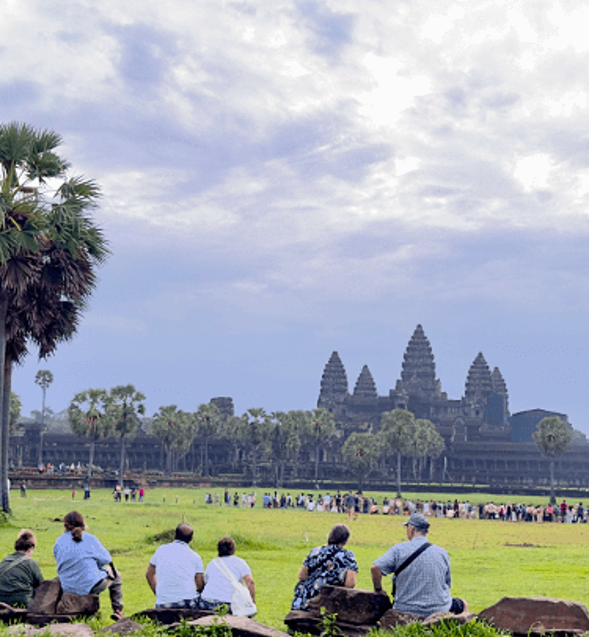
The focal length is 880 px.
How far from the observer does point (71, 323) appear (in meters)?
27.5

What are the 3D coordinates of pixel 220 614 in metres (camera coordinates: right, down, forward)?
(-0.71, 2.83, 8.28)

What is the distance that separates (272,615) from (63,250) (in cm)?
1756

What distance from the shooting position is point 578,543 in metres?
31.0

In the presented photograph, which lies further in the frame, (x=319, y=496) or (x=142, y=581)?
(x=319, y=496)

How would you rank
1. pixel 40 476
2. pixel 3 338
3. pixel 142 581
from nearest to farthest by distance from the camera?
pixel 142 581 → pixel 3 338 → pixel 40 476

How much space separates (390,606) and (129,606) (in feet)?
14.4

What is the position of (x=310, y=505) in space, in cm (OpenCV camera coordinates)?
(96, 1145, 5301)

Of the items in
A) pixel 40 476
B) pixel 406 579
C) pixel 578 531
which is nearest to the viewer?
pixel 406 579

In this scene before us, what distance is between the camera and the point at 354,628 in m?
8.32

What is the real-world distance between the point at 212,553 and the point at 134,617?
1239cm

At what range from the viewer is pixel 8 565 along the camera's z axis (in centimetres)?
942

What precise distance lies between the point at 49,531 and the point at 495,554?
12.3 meters

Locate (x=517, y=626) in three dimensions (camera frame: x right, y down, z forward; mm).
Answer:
(2221, 3075, 8532)

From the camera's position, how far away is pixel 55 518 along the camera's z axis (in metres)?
28.9

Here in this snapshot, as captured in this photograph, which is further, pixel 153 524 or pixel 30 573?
pixel 153 524

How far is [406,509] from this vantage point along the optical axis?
172 feet

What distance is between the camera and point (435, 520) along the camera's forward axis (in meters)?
47.7

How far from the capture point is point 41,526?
25428mm

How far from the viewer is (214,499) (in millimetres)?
60982

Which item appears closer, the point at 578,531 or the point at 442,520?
the point at 578,531

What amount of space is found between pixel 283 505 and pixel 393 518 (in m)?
11.6

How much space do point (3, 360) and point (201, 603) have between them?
57.8 feet
